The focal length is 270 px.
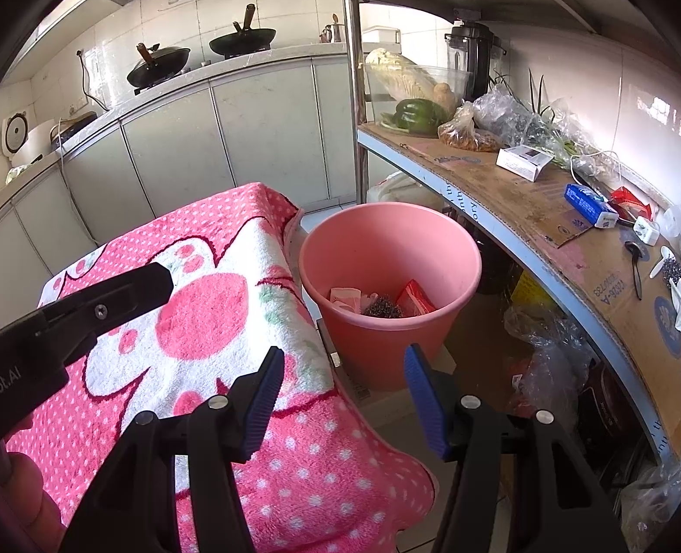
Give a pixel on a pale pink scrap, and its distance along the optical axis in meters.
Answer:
(345, 297), 0.396 meters

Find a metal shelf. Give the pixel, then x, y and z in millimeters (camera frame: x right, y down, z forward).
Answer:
(495, 220), at (180, -66, 269)

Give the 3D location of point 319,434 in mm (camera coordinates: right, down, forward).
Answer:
(-13, 93, 138)

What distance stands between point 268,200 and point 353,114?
34.3cm

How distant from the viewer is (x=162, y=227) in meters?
0.35

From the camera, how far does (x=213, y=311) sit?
0.742 ft

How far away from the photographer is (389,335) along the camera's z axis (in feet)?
0.80

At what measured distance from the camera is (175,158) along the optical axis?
32.65 inches

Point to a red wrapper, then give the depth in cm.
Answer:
(414,299), 41.8 cm

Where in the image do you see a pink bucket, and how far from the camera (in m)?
(388, 360), 0.294 m

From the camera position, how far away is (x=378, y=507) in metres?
0.10

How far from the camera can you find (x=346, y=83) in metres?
0.86

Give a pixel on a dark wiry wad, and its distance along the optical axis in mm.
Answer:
(382, 307), 404 mm

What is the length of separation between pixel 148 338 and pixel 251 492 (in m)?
0.18

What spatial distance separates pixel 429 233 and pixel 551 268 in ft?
0.65

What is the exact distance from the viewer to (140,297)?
0.269 feet

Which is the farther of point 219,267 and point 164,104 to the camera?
point 164,104

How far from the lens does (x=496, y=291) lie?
626mm

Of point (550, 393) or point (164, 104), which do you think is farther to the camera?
point (164, 104)

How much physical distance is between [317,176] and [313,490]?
1151 mm

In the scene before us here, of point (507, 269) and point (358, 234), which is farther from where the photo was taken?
point (507, 269)

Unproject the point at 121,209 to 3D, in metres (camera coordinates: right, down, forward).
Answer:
(-0.951, -0.296, 0.842)
